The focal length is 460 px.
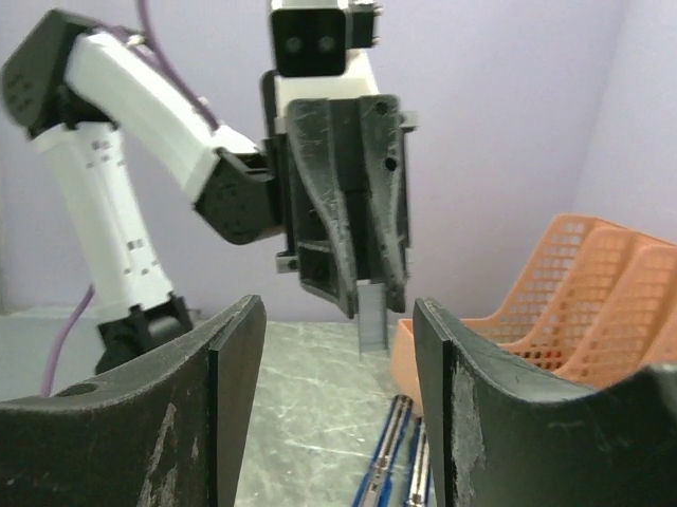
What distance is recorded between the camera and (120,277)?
0.454 meters

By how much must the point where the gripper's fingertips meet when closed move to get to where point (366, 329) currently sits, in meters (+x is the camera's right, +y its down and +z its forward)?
(0.011, 0.013, 0.038)

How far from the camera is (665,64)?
2.356 ft

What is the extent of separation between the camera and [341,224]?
0.208 meters

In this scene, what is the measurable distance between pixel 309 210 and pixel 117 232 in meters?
0.293

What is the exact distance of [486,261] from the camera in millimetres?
914

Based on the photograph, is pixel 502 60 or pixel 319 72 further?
pixel 502 60

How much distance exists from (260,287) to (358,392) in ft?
0.899

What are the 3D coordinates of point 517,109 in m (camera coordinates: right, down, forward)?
(0.328, -0.264, 0.822)

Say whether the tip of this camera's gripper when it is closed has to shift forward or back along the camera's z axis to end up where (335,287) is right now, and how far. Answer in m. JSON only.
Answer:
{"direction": "forward", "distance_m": 0.066}

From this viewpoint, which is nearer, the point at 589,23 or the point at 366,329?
the point at 366,329

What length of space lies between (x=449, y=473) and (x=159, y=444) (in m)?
0.058

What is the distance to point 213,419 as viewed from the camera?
3.87 inches

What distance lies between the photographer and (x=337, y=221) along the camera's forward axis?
0.688 feet

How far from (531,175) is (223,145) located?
68.9 cm

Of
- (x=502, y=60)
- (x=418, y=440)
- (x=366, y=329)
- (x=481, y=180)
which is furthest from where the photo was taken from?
(x=481, y=180)

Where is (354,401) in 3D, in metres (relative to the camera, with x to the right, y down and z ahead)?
(0.023, 0.204, 0.629)

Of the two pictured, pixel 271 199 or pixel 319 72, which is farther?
pixel 271 199

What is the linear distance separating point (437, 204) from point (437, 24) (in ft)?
0.999

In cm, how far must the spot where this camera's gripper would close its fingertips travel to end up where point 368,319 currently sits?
4.0

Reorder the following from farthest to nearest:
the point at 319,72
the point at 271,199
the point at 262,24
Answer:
the point at 262,24, the point at 271,199, the point at 319,72

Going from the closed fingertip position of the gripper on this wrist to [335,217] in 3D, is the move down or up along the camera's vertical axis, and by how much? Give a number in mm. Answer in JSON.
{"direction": "up", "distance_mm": 35}

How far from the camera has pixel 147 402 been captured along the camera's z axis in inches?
2.76

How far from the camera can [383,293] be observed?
0.187 m

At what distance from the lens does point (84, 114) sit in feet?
1.437

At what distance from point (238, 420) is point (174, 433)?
4.4 cm

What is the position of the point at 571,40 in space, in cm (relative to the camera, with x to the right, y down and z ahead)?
(41.9, -38.3, 79.9)
